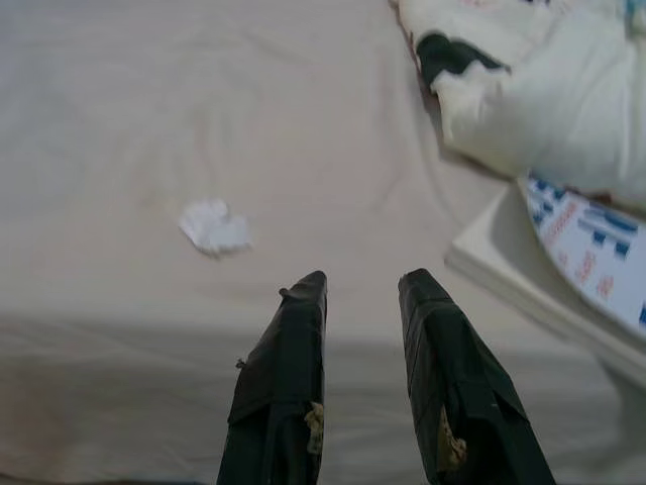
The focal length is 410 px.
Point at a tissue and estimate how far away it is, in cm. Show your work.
Location: (215, 226)
Endpoints: (185, 235), (246, 219)
Size in the image = sqrt((246 - 185)^2 + (235 - 219)^2) = 63 px
Real size ≈ 5.2 cm
Distance from the camera = focal length * real size / size in the image = 410 * 5.2 / 63 = 33.8 cm
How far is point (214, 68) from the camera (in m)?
0.563
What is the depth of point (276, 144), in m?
0.440
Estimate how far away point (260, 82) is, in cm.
53.8
